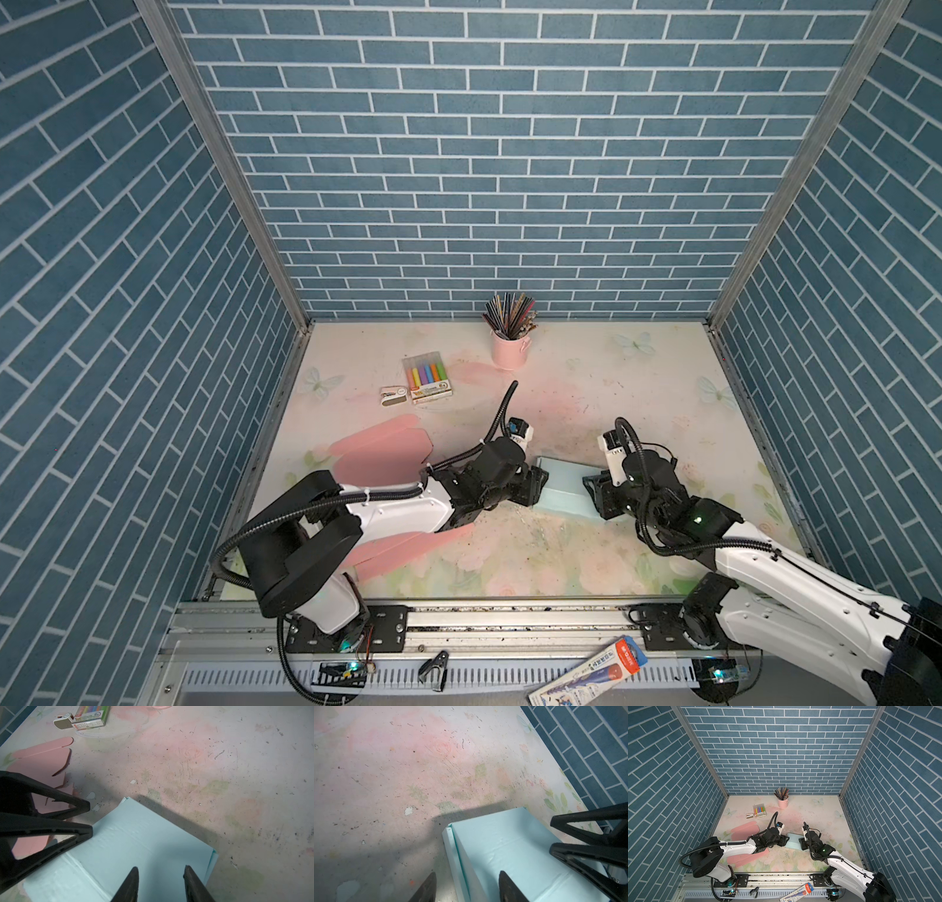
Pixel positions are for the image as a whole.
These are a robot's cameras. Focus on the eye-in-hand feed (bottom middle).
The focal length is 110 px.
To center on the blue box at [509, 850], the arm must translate right.
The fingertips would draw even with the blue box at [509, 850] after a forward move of 3.4 cm.
